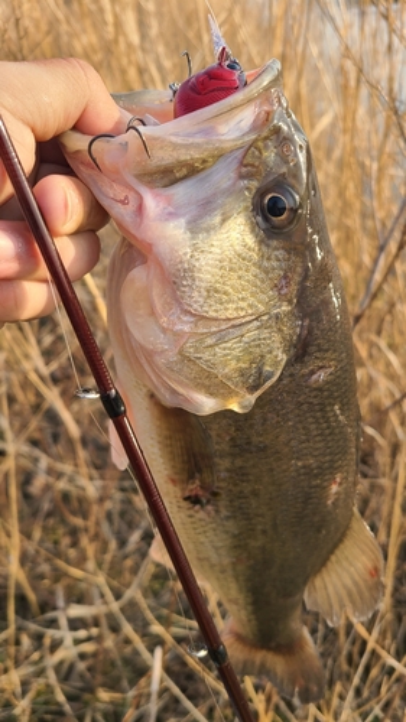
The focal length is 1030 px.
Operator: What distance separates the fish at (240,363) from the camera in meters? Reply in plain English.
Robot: The fish at (240,363) appears at a camera distance of 0.427 m.
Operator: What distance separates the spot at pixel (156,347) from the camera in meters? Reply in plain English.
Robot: The spot at pixel (156,347) appears at a camera distance of 0.417 m.
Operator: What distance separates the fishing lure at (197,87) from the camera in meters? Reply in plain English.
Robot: The fishing lure at (197,87) appears at a camera distance of 0.390 m.
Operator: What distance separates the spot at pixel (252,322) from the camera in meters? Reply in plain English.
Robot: The spot at pixel (252,322) appears at a camera distance of 0.422 m.
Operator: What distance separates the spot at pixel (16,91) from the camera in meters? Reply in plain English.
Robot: The spot at pixel (16,91) appears at a camera distance of 0.378 m.
